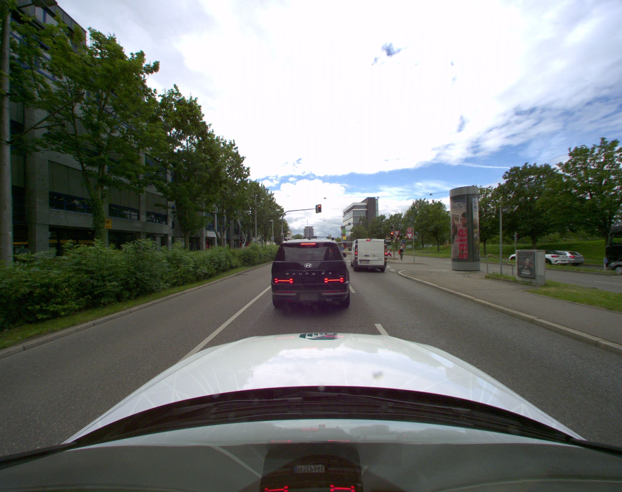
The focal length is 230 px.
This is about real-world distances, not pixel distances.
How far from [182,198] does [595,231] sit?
38.1 metres

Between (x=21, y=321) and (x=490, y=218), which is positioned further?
(x=490, y=218)

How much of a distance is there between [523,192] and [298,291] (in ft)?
130

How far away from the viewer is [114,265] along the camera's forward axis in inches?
276

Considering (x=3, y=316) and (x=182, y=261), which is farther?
(x=182, y=261)

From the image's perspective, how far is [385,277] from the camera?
11.1 metres

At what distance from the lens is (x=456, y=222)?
1367cm

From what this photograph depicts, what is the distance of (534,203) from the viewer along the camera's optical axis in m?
30.4

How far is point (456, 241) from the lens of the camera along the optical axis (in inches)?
538

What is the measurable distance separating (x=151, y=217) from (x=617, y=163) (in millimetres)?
42768

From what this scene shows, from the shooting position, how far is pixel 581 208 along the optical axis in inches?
917

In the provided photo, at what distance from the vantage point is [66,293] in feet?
17.1

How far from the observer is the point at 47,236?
13.3 metres

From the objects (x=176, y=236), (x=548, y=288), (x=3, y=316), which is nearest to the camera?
(x=3, y=316)

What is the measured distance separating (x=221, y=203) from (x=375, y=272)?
65.7 ft

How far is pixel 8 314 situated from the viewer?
4.46 meters

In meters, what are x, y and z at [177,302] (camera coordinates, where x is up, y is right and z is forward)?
(-1.72, -4.17, 7.04)

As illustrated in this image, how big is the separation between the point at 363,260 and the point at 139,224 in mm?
19504

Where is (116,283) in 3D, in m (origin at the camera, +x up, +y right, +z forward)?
(-1.00, -5.24, 6.12)

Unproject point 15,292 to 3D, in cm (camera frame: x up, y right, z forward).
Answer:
(-90, -569, 443)

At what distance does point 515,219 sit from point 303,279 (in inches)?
1667

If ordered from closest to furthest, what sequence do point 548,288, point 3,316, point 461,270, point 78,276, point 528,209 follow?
point 3,316 → point 78,276 → point 548,288 → point 461,270 → point 528,209

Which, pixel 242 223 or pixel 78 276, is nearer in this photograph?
pixel 78 276
